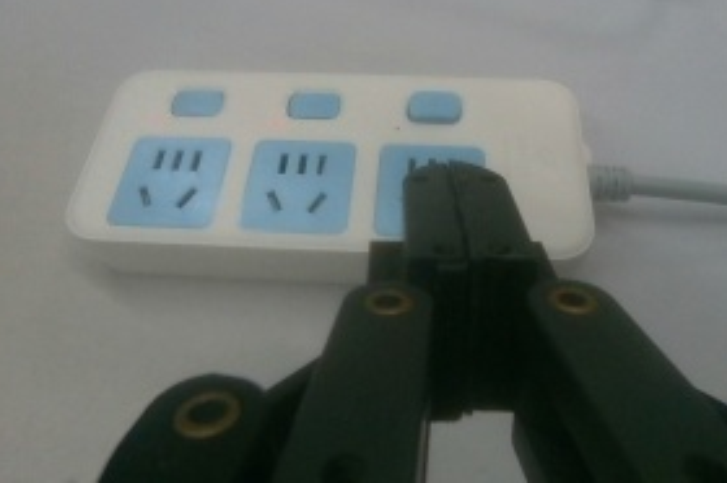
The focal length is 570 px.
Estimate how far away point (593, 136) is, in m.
0.225
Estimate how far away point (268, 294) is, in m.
0.192
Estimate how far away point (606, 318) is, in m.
0.070
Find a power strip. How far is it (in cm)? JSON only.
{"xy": [247, 164], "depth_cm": 18.6}
